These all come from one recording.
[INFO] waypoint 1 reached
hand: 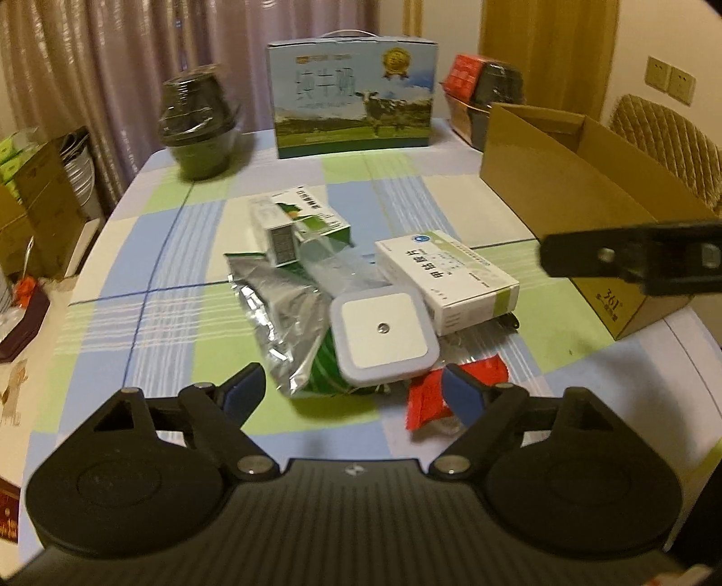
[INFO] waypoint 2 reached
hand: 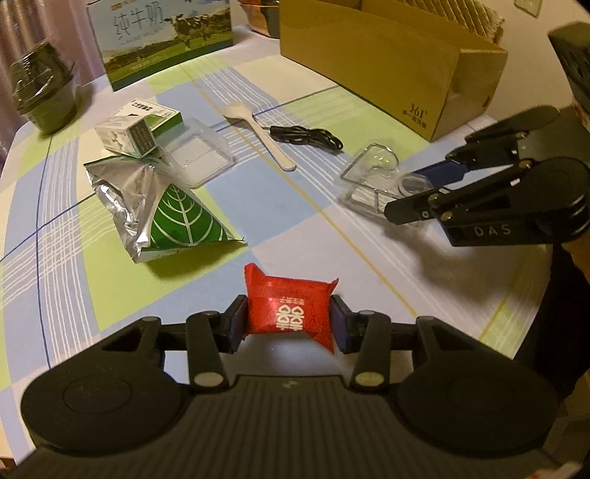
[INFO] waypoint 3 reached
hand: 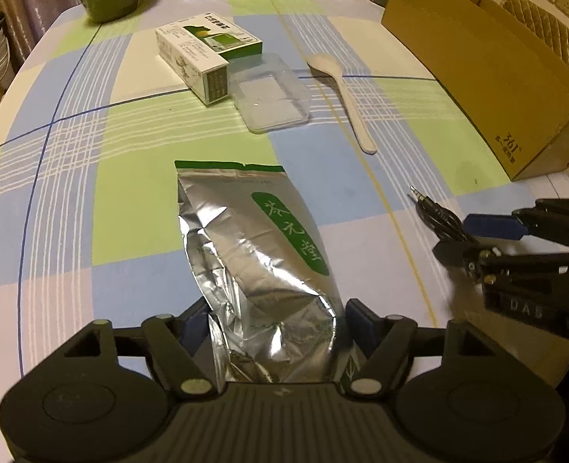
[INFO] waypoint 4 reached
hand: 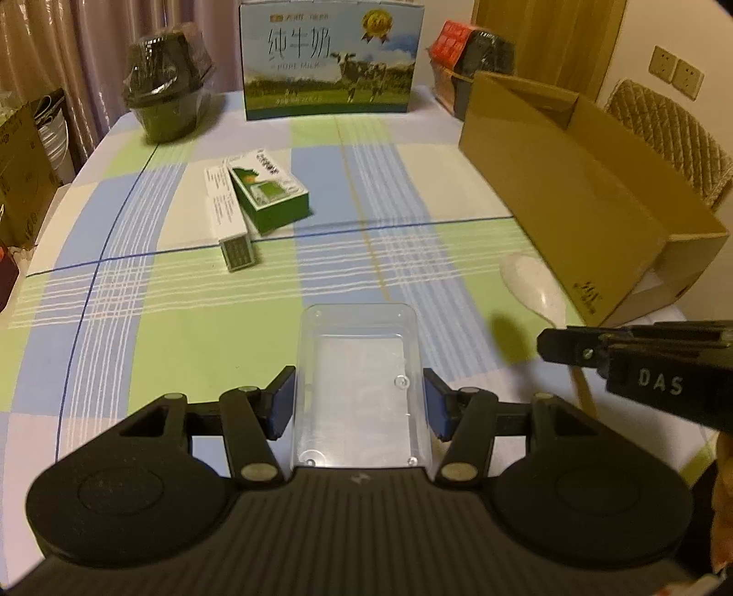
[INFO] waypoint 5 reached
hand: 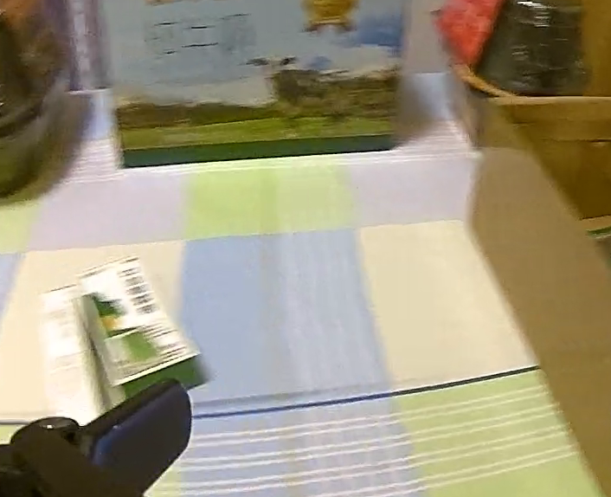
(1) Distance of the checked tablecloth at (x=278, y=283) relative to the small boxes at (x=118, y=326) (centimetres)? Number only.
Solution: 13.6
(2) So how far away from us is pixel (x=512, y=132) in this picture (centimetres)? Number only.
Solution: 44.8
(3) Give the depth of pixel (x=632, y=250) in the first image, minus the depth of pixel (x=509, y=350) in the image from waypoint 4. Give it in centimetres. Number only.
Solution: -17.5
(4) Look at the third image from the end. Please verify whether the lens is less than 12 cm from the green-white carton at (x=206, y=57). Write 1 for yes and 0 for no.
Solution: 0
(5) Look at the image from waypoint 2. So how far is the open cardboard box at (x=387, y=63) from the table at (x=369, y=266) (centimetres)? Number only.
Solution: 25.6
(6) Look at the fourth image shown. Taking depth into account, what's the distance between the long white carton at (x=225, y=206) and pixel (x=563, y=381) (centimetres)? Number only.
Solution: 33.7
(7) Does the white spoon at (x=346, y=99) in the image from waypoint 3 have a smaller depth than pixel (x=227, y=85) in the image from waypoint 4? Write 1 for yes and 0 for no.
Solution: 1
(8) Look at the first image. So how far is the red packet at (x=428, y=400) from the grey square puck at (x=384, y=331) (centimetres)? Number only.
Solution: 5.3
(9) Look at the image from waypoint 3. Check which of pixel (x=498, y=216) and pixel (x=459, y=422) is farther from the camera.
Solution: pixel (x=498, y=216)
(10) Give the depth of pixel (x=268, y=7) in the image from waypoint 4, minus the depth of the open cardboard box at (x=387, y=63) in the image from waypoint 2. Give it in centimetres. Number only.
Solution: 6.3
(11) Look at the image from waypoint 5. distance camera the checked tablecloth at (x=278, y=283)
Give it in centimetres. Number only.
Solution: 51.0
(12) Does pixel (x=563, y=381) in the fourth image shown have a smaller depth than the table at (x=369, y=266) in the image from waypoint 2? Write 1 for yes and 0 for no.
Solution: 0
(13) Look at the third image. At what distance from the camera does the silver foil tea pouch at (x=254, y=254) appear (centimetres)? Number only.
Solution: 13.3
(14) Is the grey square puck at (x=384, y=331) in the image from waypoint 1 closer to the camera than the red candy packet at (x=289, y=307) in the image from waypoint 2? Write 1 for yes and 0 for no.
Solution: 0
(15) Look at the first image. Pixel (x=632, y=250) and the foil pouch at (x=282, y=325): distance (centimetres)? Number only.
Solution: 22.4
